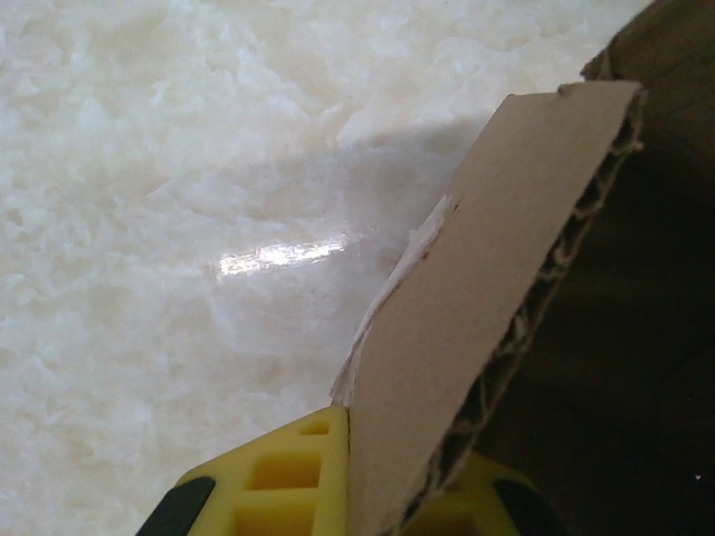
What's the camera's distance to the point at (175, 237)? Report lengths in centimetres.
roughly 30.6 cm
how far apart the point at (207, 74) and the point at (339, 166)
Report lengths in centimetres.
roughly 10.8 cm
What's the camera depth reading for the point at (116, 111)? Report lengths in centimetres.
roughly 29.8 cm
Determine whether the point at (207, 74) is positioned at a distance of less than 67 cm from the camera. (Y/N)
Y
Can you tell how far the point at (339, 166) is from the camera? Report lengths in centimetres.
roughly 29.7 cm
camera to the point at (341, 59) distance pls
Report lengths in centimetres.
roughly 28.8 cm
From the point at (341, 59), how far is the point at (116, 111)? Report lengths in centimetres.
roughly 15.7 cm
